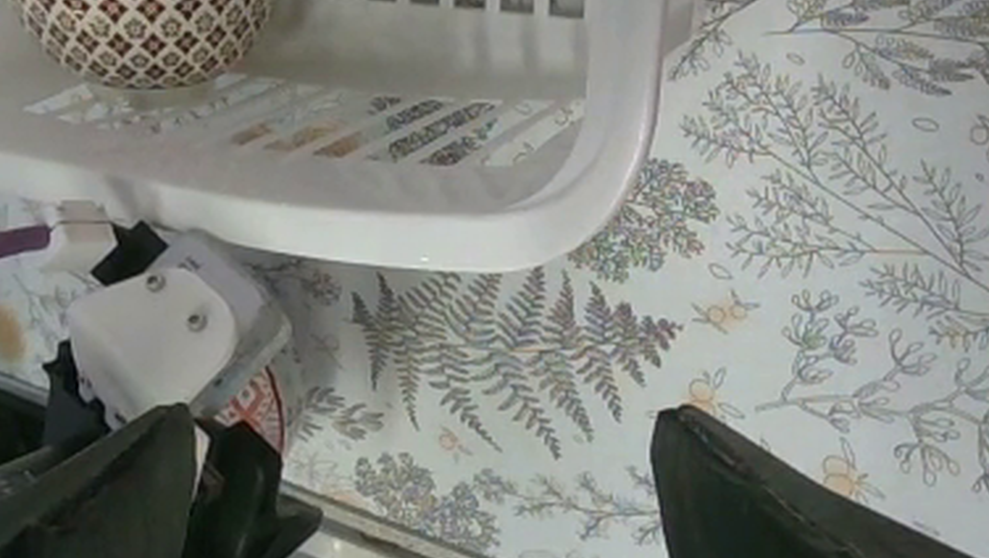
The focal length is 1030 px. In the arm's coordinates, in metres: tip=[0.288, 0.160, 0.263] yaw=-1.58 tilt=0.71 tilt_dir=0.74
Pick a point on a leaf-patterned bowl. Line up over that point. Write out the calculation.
Leaf-patterned bowl: at (151, 17)
Where the gripper would land: (804, 72)
Offset right in the image ≈ -0.198 m
Offset up in the image ≈ 0.019 m
Image right, in the arm's axes = (cos(yaw), sin(yaw)) = (cos(-1.58), sin(-1.58)) = (-0.009, -1.000)
Image up, in the arm's axes = (-sin(yaw), cos(yaw)) = (1.000, -0.009)
Move = offset right × image right + offset up × image up = -0.198 × (-0.009, -1.000) + 0.019 × (1.000, -0.009) = (0.021, 0.198) m
Goal = tip + move = (0.288, 0.160) + (0.021, 0.198) = (0.309, 0.358) m
Distance to move = √(0.021² + 0.198²) = 0.199 m
Lined up before the move (within 0.02 m)? 0.199 ≥ 0.02, so no
